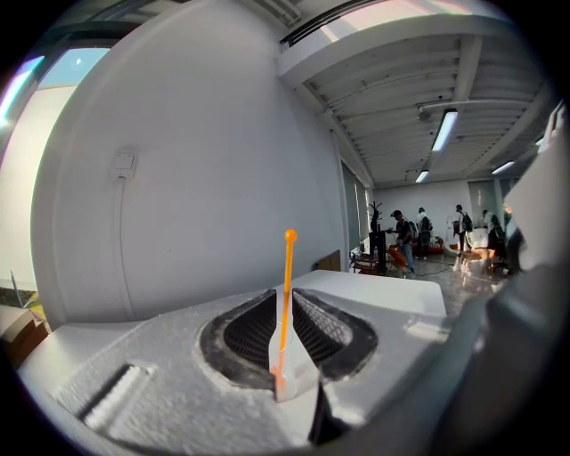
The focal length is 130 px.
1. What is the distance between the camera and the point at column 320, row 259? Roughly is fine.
109 centimetres
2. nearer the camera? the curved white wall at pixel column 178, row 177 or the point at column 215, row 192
the curved white wall at pixel column 178, row 177
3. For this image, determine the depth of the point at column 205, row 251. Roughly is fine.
46 centimetres
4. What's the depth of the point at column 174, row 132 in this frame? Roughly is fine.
36 centimetres
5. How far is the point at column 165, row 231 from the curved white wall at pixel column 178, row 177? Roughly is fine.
20 centimetres
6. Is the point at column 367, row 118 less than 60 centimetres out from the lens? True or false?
false
